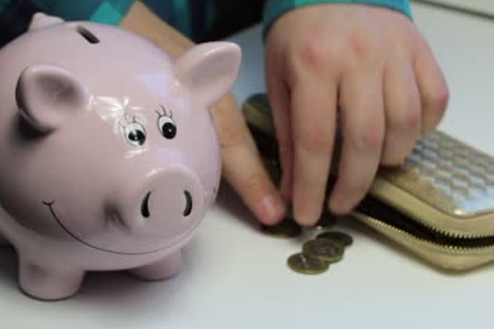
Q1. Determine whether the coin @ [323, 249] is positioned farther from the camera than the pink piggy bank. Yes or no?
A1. Yes

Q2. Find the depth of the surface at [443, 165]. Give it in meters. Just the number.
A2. 0.765

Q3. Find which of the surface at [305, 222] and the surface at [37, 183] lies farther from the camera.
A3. surface at [305, 222]

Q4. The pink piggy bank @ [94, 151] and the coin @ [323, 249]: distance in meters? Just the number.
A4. 0.167

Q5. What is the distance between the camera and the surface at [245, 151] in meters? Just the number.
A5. 0.780

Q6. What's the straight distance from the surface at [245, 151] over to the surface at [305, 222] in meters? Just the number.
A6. 0.053

